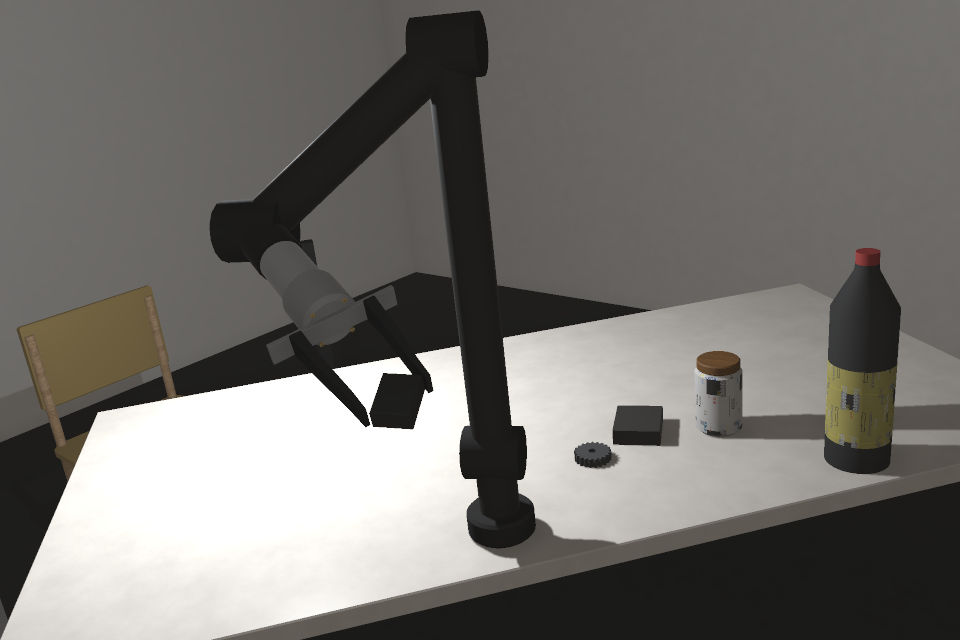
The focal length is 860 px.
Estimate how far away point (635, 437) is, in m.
1.34
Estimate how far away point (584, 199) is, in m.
4.57
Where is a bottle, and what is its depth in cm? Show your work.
Pixel: (862, 369)
Opposite edges: (854, 473), (869, 248)
Size in the image = sqrt((869 - 854)**2 + (473 - 248)**2) = 225 px
Real size ~ 31.9 cm
Depth = focal length * real size / size in the image = 860 * 31.9 / 225 = 121.9 cm
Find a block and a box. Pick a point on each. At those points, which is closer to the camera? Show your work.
Block: pixel (397, 401), depth ~ 73.5 cm
Box: pixel (638, 425), depth ~ 134.8 cm
Comparison: 73.5 < 134.8
Closer to the camera: block
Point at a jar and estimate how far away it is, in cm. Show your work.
Pixel: (718, 393)
Opposite edges: (719, 351), (719, 436)
Size in the image = 436 - 351 = 85 px
Real size ~ 13.1 cm
Depth = focal length * real size / size in the image = 860 * 13.1 / 85 = 132.5 cm
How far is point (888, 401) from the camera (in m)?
1.17
